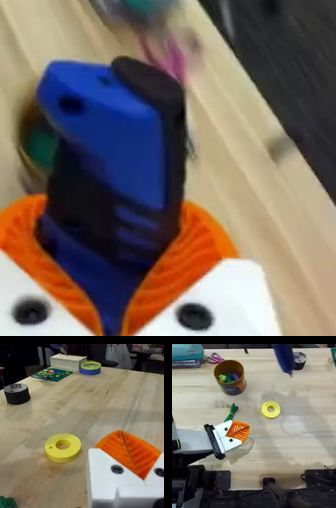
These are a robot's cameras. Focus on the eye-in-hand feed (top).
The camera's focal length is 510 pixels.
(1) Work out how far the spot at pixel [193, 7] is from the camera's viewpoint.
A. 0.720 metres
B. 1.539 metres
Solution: A
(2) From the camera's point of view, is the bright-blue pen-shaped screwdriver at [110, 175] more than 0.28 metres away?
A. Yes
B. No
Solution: B
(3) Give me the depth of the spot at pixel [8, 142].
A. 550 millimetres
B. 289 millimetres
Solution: A
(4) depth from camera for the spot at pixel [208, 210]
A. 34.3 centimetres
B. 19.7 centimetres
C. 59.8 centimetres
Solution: C
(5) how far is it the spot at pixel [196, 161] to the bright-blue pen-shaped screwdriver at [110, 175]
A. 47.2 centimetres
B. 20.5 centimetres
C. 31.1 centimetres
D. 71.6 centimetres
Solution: A
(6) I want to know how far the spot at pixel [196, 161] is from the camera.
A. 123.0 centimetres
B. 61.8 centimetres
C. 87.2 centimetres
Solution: B
